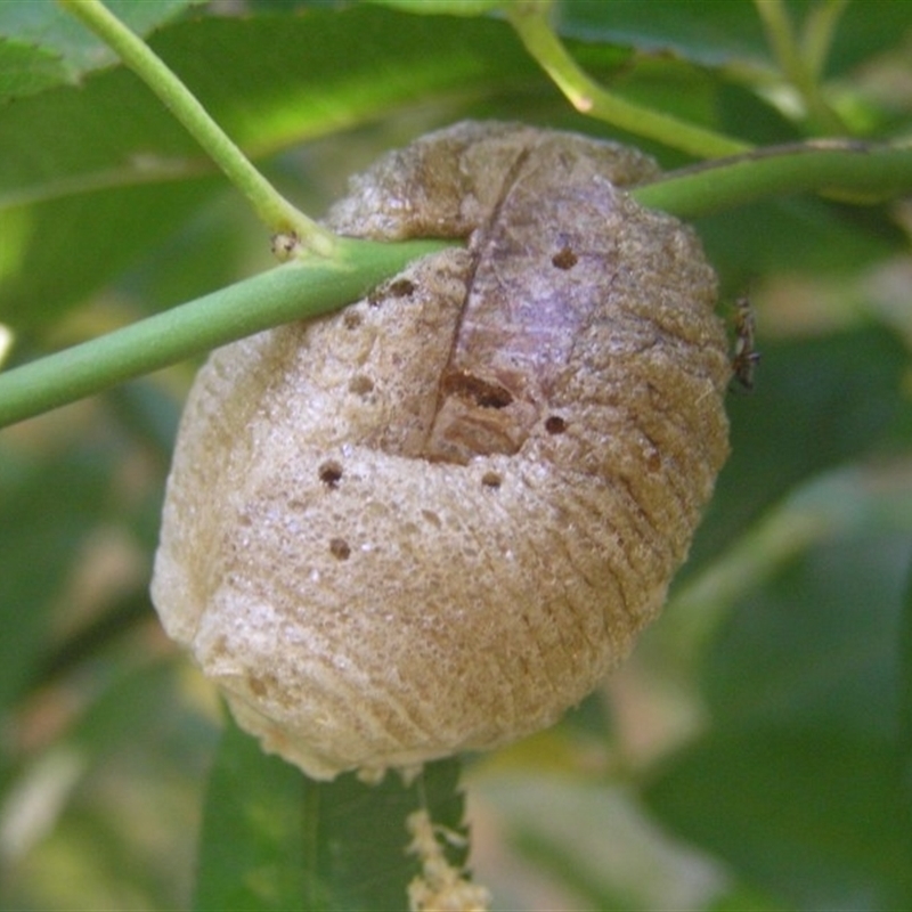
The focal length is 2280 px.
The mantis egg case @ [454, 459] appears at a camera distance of 9.2 cm.
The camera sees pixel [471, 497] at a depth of 8.9 cm.
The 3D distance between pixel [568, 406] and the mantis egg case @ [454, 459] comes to 0.5 cm.
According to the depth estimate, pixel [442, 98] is 11.6 cm from the camera.
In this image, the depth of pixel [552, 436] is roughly 9.0 cm.
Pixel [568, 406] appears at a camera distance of 9.0 cm.
